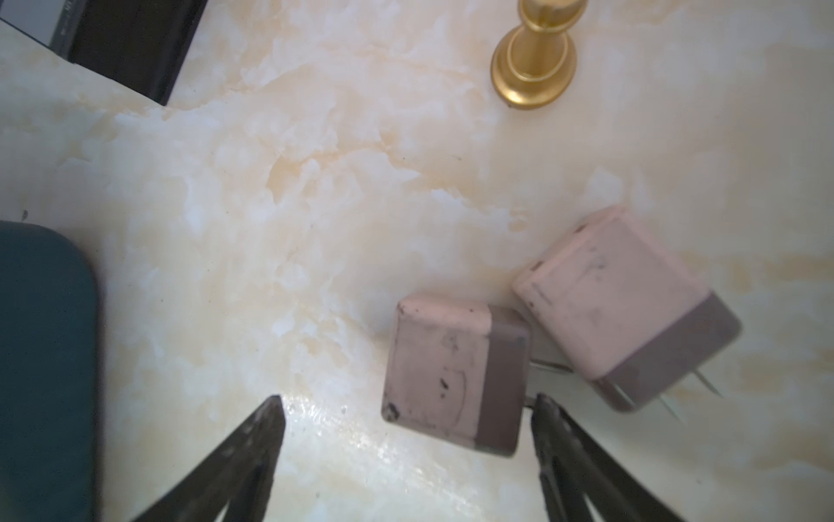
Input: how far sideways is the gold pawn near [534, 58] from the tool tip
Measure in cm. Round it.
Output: right by 4 centimeters
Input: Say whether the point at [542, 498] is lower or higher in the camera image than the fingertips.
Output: lower
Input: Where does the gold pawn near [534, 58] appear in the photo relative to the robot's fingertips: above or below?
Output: above
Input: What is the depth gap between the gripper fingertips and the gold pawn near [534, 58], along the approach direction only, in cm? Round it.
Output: 5 centimeters
